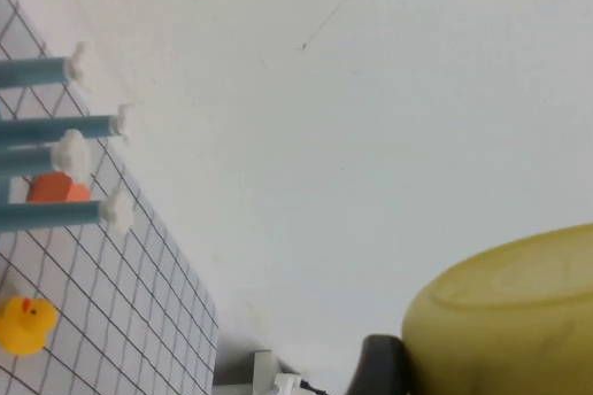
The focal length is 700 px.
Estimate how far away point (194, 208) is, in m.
0.936
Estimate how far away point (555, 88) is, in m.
0.732
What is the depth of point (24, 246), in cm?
66.6
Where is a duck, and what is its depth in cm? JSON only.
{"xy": [25, 320], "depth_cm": 60.8}
